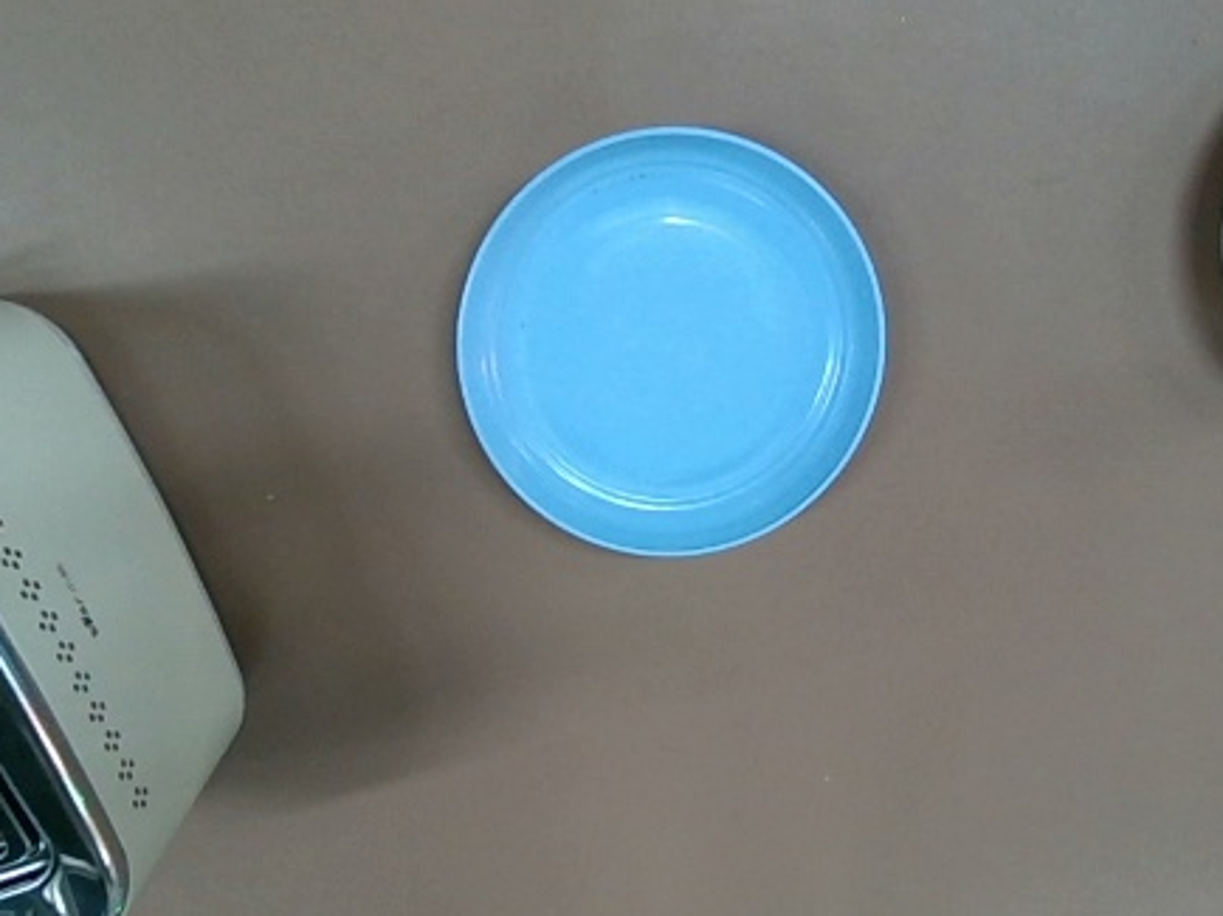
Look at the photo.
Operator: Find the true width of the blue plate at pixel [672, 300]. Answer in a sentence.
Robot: I'd say 199 mm.
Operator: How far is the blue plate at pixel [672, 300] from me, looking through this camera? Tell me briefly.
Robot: Maybe 513 mm.
